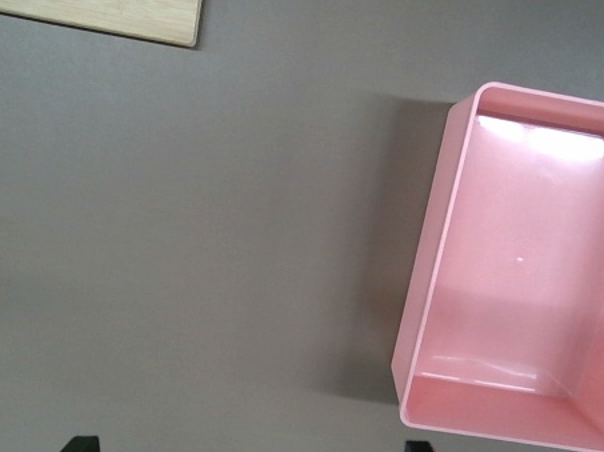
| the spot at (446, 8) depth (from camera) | 519 millimeters |
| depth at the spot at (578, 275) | 566 millimeters |
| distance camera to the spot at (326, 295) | 564 millimeters |
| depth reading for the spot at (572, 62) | 530 millimeters |
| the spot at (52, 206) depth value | 540 millimeters |
